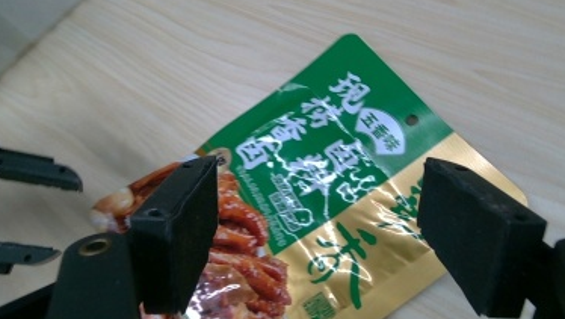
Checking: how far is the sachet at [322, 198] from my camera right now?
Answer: I'd estimate 20.1 centimeters.
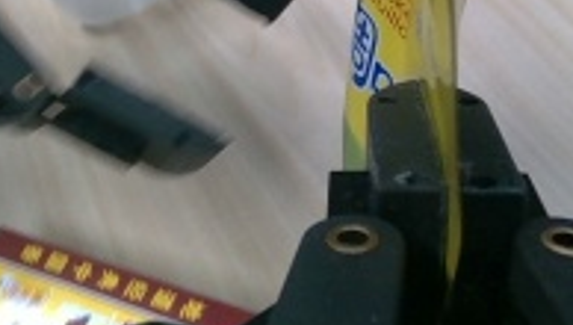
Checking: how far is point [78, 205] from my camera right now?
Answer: I'd estimate 27.5 centimeters.
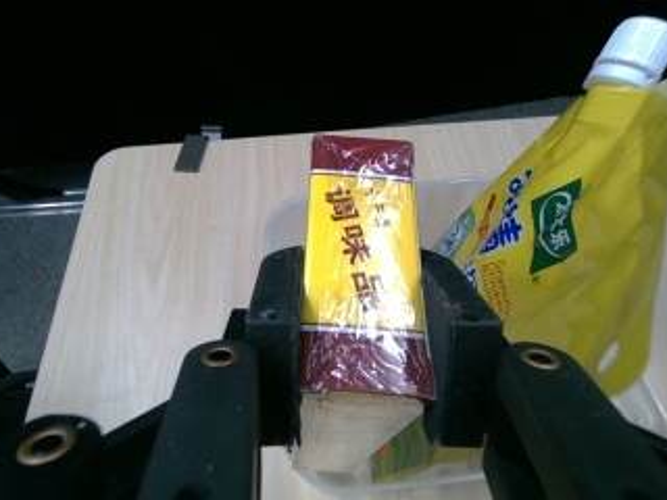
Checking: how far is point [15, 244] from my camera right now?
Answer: I'd estimate 108.5 centimeters.
